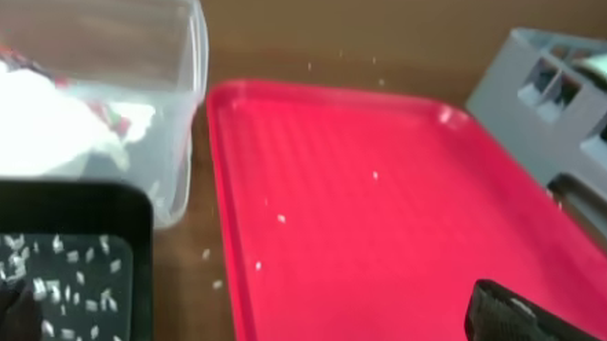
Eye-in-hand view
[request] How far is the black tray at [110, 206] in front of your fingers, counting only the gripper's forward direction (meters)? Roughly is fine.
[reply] about 0.16m
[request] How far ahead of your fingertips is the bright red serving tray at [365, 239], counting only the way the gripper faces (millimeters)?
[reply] about 192mm
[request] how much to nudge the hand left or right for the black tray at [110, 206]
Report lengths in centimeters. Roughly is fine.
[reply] left 9cm
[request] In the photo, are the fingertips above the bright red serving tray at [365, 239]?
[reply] no
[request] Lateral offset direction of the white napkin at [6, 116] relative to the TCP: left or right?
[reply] left
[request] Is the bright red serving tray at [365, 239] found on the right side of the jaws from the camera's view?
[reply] yes
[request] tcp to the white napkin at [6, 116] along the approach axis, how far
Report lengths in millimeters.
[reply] about 219mm
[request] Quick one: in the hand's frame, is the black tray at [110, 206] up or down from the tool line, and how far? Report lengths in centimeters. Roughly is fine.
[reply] down 8cm
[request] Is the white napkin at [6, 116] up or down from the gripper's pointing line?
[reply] down
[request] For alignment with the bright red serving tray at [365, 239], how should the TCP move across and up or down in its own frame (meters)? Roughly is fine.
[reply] right 0.08m and down 0.13m
